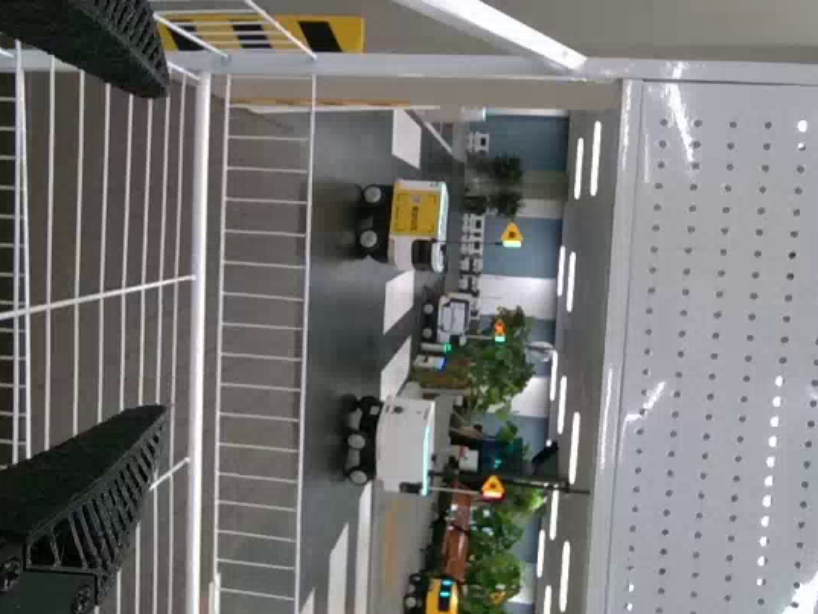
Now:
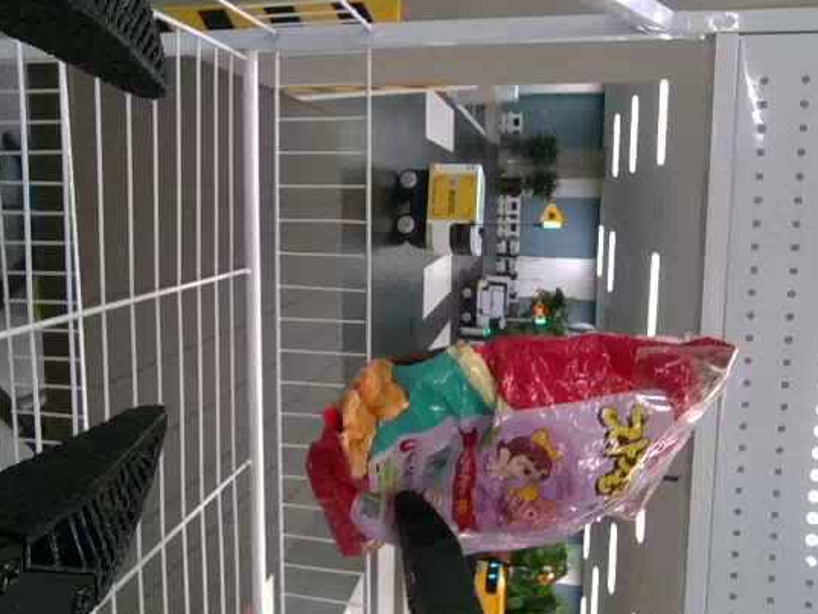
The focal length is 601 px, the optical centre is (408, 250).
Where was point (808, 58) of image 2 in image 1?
[700, 105]
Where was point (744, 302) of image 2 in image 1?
[644, 320]
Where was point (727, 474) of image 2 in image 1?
[627, 478]
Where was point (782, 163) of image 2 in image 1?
[678, 197]
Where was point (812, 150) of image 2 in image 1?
[704, 186]
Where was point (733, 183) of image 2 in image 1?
[636, 213]
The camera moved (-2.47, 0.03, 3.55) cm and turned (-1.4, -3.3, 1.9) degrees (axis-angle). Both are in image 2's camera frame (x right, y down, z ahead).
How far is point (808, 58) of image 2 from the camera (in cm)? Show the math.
Match in image 1: (700, 105)
Lens distortion: small
Corrected for the turn = (700, 105) rotated by (1.4, 3.3, -1.9) degrees = (741, 74)
Disparity in x = 741 - 808 = -67 px
Pixels from centre = 741 - 408 = 333 px
Depth = (focal length * move right - pixels from centre * move ahead) / disparity = (601 * (-2.47) - 333 * 3.55) / (-67) = (-1484.47 - 1182.15) / (-67) = -2666.62 / (-67) = 39.8 cm
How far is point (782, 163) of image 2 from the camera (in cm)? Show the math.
Match in image 1: (678, 197)
Lens distortion: small
Corrected for the turn = (678, 197) rotated by (1.4, 3.3, -1.9) degrees = (719, 171)
Disparity in x = 719 - 782 = -63 px
Pixels from centre = 719 - 408 = 311 px
Depth = (focal length * move right - pixels from centre * move ahead) / disparity = (601 * (-2.47) - 311 * 3.55) / (-63) = (-1484.47 - 1104.05) / (-63) = -2588.52 / (-63) = 41.1 cm
